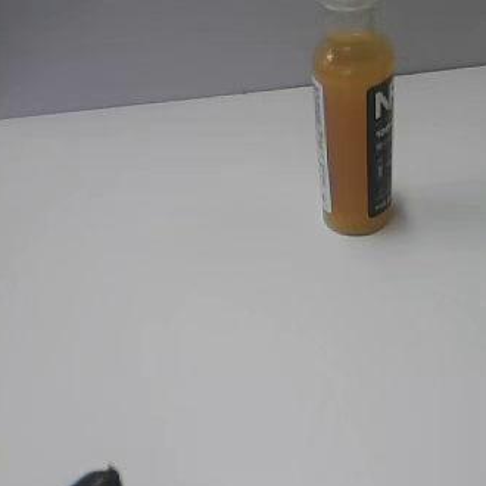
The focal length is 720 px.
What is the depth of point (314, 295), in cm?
44.4
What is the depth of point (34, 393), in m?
0.400
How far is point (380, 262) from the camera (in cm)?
46.1
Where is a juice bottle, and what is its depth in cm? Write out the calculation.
Location: (355, 62)
Edges: (315, 117), (392, 117)
Apparent span = 392 - 315 = 77 px
Real span ~ 4.5 cm
Distance from the camera = focal length * real span / apparent span = 720 * 4.5 / 77 = 42.1 cm
